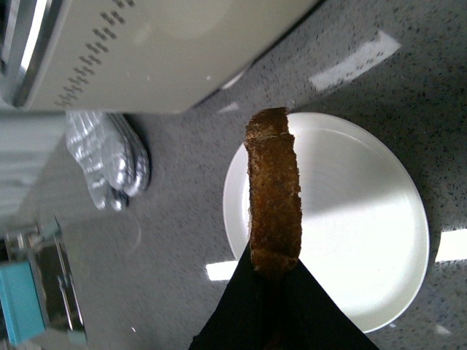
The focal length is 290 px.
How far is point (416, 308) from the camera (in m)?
0.207
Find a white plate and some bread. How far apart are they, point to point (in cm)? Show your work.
White plate: at (365, 243), depth ≈ 22.3 cm
Bread: at (273, 170), depth ≈ 8.2 cm
Offset across the image ≈ 10.5 cm
Depth offset = 22.3 − 8.2 = 14.1 cm
Distance = √(offset across the image² + depth offset²) = √(10.5² + 14.1²) = 17.6 cm
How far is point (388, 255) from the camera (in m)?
0.212
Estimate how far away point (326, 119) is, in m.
0.216
